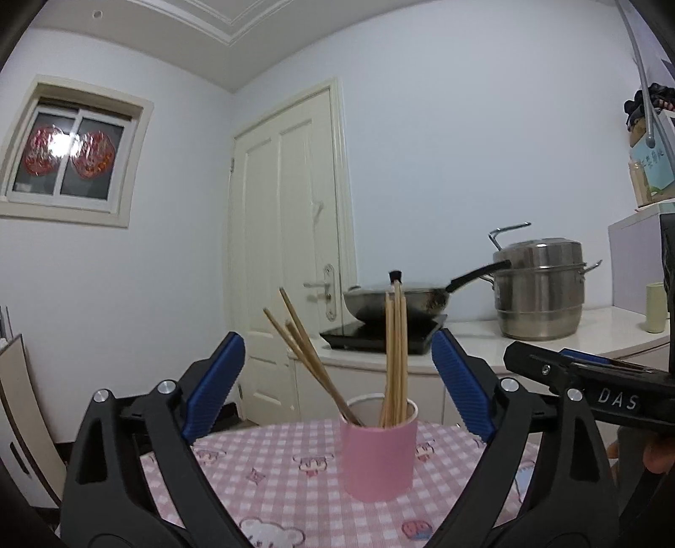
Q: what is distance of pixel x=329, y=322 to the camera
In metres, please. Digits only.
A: 1.163
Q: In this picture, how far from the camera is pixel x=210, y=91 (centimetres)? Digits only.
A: 152.8
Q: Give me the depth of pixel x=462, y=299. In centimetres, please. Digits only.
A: 87.2
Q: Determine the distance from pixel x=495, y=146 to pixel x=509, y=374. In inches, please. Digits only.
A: 33.0
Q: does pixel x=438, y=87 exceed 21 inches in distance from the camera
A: yes
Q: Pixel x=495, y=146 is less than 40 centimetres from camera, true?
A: no
